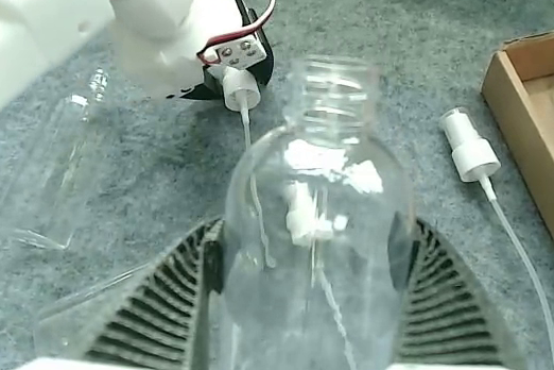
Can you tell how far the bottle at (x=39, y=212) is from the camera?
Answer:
Looking through the camera, the bottle at (x=39, y=212) is about 11.5 inches away.
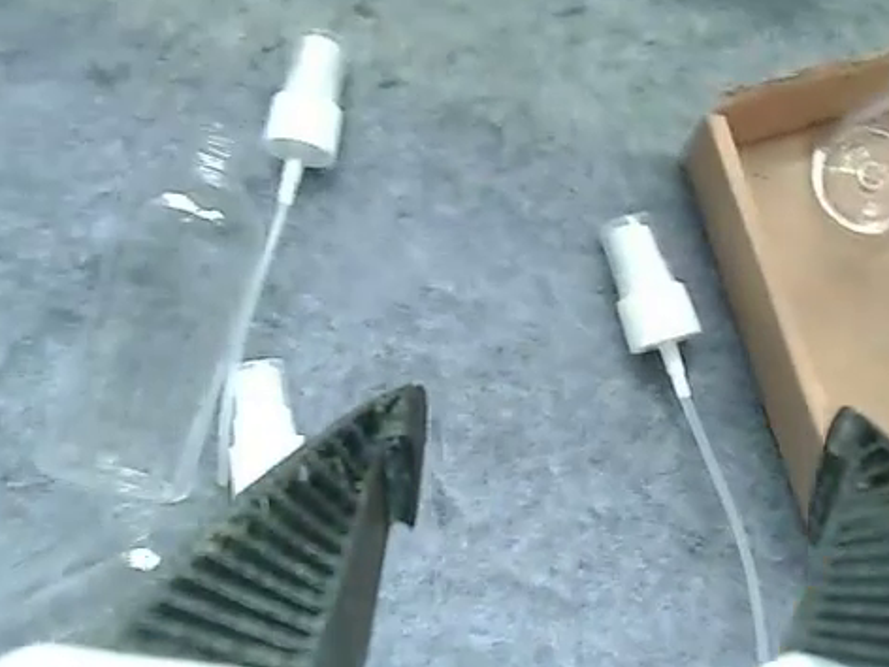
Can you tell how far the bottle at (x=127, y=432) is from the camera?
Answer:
Looking through the camera, the bottle at (x=127, y=432) is about 10.5 inches away.
